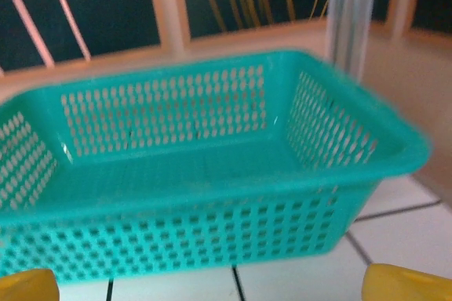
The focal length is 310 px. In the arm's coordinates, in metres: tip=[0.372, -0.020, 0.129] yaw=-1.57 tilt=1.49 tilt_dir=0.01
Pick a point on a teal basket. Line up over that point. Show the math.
Teal basket: at (185, 175)
Going straight down, the gripper lands: below the picture
Error right in the picture ≈ -0.035 m
Error up in the picture ≈ 0.239 m
Picture right, in the arm's axes = (cos(yaw), sin(yaw)) = (cos(-1.57), sin(-1.57)) = (0.001, -1.000)
Picture up, in the arm's axes = (-sin(yaw), cos(yaw)) = (1.000, 0.001)
Move = error right × picture right + error up × picture up = -0.035 × (0.001, -1.000) + 0.239 × (1.000, 0.001) = (0.239, 0.035) m
Goal = tip + move = (0.372, -0.020) + (0.239, 0.035) = (0.611, 0.015) m
Length of the move = √(0.239² + 0.035²) = 0.242 m
Lined up before moving (within 0.02 m)? 0.242 ≥ 0.02, so no
